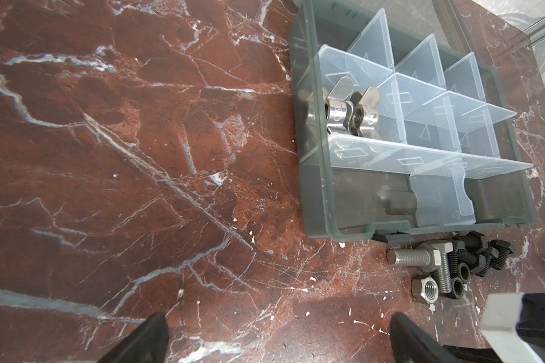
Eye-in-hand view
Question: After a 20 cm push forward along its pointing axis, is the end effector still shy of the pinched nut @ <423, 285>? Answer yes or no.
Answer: no

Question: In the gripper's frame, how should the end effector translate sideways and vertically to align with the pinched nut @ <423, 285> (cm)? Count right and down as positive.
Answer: 14.3, 8.4

